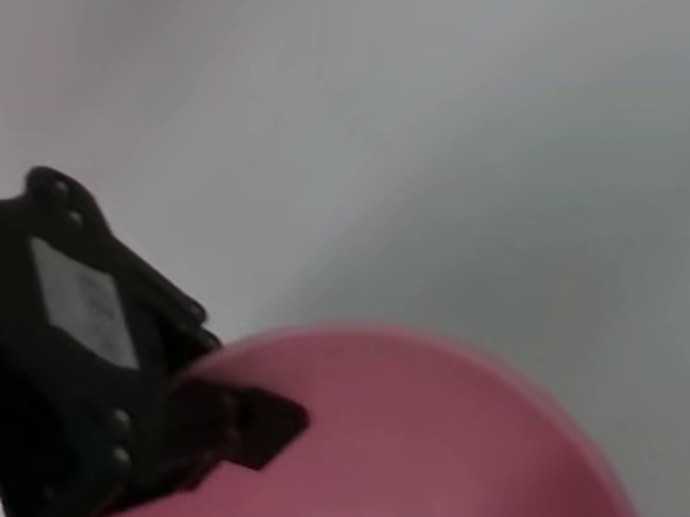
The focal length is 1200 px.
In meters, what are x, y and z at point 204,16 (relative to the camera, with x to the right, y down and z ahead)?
(-0.052, -0.089, 0.448)

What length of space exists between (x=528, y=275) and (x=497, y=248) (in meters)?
0.014

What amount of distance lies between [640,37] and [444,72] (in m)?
0.066

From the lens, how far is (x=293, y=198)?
16.47 inches

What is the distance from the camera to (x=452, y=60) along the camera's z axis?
41.6cm

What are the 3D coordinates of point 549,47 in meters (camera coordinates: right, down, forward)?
(0.069, -0.072, 0.407)

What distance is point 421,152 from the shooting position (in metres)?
0.409

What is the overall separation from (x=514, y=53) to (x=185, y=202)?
12.7 centimetres

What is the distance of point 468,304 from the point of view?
1.269 feet

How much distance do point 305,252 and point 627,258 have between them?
108 millimetres

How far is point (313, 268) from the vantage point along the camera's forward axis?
0.409 m

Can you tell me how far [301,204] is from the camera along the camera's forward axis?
0.417m

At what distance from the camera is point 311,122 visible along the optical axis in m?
0.425

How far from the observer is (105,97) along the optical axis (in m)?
0.451

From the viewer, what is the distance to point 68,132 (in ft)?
1.483

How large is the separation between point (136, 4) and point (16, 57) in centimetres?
5.2

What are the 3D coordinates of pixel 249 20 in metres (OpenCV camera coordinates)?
(-0.035, -0.087, 0.443)

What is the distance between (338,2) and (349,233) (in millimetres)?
88
